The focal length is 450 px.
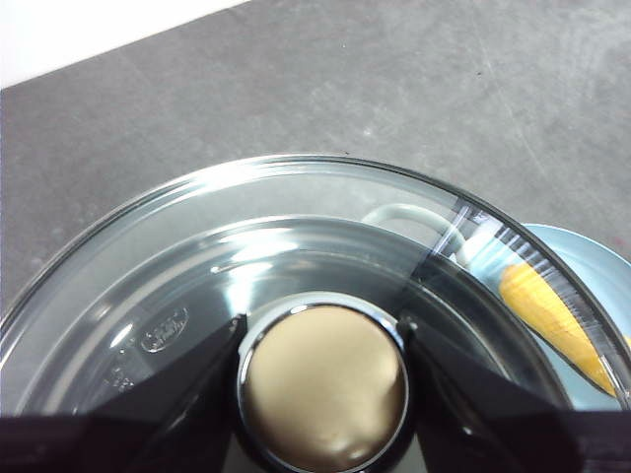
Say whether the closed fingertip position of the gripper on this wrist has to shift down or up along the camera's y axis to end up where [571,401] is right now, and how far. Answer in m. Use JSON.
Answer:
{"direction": "down", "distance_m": 0.029}

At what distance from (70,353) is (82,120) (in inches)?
15.08

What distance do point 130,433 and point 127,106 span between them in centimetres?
48.0

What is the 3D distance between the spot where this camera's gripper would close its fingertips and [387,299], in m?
0.05

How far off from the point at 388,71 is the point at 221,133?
222 millimetres

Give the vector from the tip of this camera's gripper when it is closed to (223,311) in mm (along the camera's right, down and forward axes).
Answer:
(-38, 2, 39)

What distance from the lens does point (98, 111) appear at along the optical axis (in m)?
0.47

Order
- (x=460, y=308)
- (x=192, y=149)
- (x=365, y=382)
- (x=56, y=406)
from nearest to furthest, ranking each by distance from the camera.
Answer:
(x=365, y=382)
(x=56, y=406)
(x=460, y=308)
(x=192, y=149)

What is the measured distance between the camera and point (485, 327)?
166mm

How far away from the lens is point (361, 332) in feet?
0.34

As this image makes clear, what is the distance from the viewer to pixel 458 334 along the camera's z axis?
16.8 cm

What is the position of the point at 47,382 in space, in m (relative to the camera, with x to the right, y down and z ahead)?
(-0.091, 0.048, 0.149)

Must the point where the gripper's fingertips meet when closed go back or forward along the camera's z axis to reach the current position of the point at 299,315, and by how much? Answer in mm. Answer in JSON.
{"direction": "back", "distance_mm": 27}

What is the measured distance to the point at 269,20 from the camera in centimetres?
58.8

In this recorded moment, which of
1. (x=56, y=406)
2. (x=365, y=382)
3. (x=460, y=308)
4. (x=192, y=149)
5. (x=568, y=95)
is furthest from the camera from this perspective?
(x=568, y=95)

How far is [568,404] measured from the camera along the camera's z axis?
15.1cm

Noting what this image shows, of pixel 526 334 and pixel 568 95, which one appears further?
pixel 568 95

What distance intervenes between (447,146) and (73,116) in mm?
392

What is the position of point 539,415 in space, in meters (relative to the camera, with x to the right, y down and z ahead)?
(0.029, 0.024, 0.061)

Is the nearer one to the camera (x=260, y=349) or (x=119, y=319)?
(x=260, y=349)

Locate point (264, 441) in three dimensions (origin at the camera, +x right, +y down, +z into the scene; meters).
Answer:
(-0.012, 0.043, 0.095)

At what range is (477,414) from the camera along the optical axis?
79 millimetres

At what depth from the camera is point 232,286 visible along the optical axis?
17.5cm

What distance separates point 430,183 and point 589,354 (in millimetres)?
86

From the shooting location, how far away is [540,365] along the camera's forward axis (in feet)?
0.52

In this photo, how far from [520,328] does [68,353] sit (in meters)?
0.16

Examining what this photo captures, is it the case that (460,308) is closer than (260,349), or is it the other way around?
(260,349)
